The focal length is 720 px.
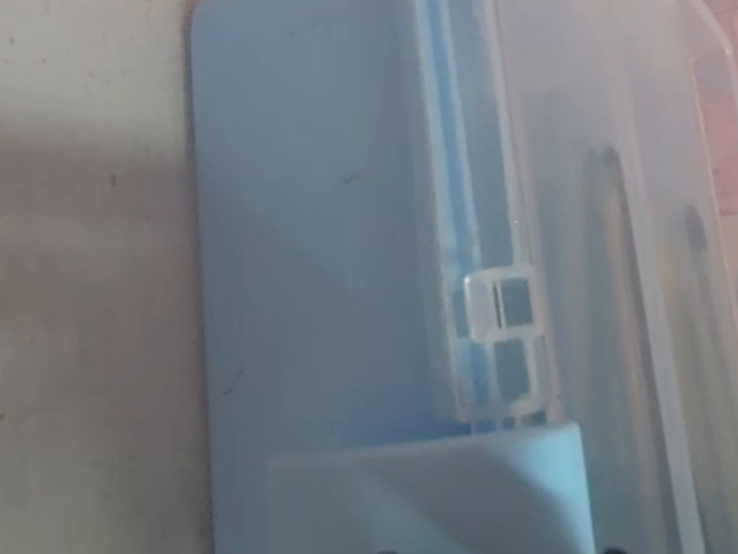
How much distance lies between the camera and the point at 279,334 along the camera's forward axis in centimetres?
14.6

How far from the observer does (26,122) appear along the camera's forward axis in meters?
0.141

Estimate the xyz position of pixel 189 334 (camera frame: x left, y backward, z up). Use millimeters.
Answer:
(36, -163, -10)

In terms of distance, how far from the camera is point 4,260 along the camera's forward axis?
0.445 ft

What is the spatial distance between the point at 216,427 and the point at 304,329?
0.034 meters

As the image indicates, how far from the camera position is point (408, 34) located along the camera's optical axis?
0.368 feet

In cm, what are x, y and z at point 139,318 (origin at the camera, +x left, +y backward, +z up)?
(4.4, -15.4, -0.7)

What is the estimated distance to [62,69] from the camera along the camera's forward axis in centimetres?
14.7

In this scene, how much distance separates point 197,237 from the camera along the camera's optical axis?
6.56 inches

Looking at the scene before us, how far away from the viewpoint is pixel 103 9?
0.509 feet

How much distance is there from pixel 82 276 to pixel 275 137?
4.3 centimetres

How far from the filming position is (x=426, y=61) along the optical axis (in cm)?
11.1

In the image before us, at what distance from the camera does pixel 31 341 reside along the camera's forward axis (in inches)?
5.43

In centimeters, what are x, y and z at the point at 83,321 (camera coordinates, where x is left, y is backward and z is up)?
(5.1, -14.5, -0.7)
